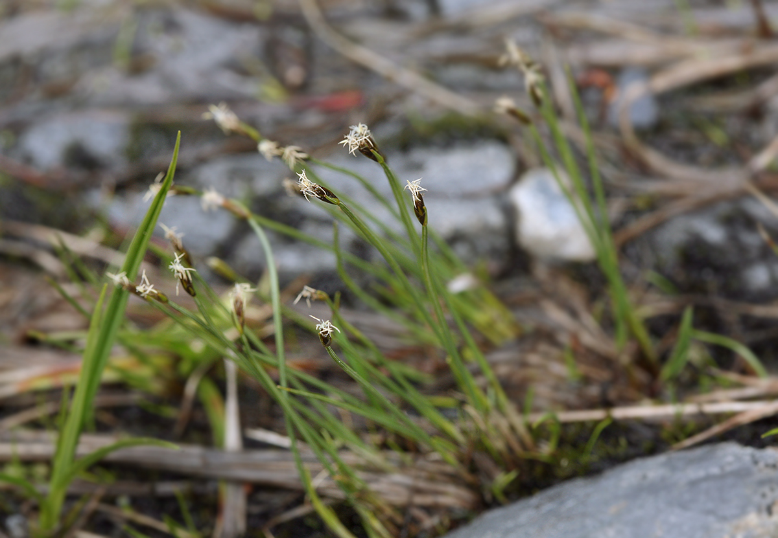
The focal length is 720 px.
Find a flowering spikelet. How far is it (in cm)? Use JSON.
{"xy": [525, 70], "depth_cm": 14.0}
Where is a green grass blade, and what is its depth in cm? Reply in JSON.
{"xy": [98, 353], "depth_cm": 14.4}
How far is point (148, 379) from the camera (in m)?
0.181
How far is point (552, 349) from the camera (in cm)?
18.0
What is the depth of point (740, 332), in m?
0.183
